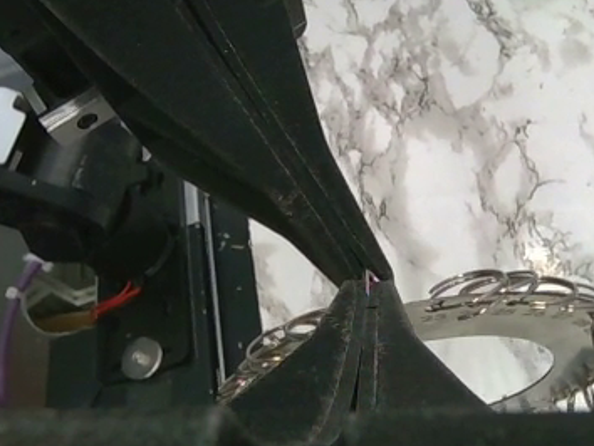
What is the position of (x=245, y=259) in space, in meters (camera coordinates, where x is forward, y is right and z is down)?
(0.499, -0.036, 0.026)

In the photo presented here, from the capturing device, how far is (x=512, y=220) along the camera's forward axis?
42.9cm

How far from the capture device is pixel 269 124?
146 mm

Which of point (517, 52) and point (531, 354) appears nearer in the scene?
point (531, 354)

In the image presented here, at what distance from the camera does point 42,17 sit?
0.143 meters

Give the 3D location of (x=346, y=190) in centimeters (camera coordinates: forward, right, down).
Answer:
(15.5, 1.2, -0.8)

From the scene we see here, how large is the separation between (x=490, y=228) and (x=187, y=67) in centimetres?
33.6

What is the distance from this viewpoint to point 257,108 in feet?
0.475

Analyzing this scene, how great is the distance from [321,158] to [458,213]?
31.4 cm

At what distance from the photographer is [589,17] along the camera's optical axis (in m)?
0.480

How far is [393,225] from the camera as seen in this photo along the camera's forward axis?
461 mm

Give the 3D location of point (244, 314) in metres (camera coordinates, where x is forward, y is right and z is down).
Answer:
(0.479, -0.036, 0.065)

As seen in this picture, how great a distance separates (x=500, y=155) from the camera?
455 mm

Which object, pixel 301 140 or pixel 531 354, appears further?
pixel 531 354

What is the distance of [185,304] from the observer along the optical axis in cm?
48.5

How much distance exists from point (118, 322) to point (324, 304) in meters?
0.154

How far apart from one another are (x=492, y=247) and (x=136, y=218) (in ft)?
0.798

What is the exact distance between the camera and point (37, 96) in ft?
0.615

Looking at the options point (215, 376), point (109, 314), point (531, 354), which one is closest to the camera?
point (531, 354)

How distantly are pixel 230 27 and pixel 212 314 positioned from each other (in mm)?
370

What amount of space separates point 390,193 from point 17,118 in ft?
0.789

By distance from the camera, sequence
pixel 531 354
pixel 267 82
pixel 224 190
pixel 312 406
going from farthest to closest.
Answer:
1. pixel 531 354
2. pixel 224 190
3. pixel 267 82
4. pixel 312 406

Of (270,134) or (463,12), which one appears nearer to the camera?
(270,134)
